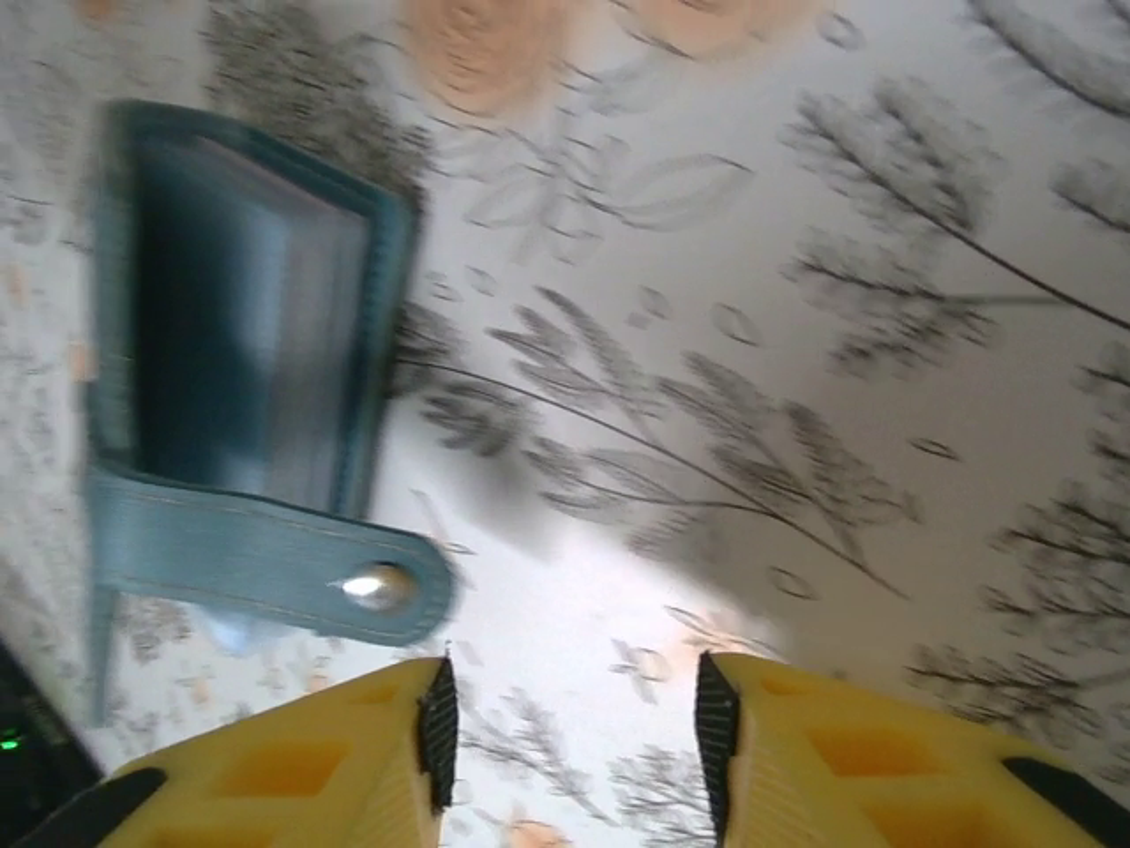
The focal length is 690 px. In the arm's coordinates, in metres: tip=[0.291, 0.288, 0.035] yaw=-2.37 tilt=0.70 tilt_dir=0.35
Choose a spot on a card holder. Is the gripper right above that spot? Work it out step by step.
Card holder: at (239, 338)
Going straight down, the gripper lands at: (663, 623)
Error right in the image: about -0.066 m
Error up in the image: about 0.046 m
Image right, in the arm's axes = (cos(yaw), sin(yaw)) = (cos(-2.37), sin(-2.37)) = (-0.717, -0.697)
Image up, in the arm's axes = (-sin(yaw), cos(yaw)) = (0.697, -0.717)
Move = error right * image right + error up * image up = -0.066 * (-0.717, -0.697) + 0.046 * (0.697, -0.717) = (0.079, 0.013) m
New position = tip + move = (0.291, 0.288) + (0.079, 0.013) = (0.370, 0.301) m
Distance to move = sqrt(0.079^2 + 0.013^2) = 0.080 m
Lined up (within 0.02 m)? 0.080 >= 0.02, so no
